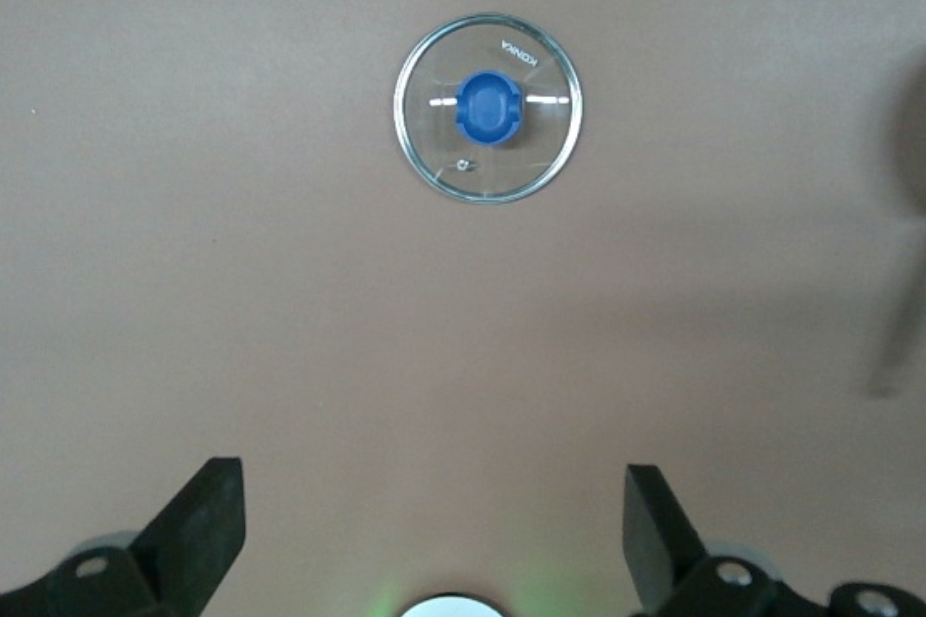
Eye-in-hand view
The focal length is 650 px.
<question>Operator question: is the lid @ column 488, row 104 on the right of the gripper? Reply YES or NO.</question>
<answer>YES</answer>
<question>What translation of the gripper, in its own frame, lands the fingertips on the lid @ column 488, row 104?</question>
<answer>0.020 m to the right, 0.157 m up and 0.398 m forward</answer>
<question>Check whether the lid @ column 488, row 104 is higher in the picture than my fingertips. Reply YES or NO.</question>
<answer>YES</answer>
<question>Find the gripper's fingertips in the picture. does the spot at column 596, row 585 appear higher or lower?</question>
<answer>lower</answer>
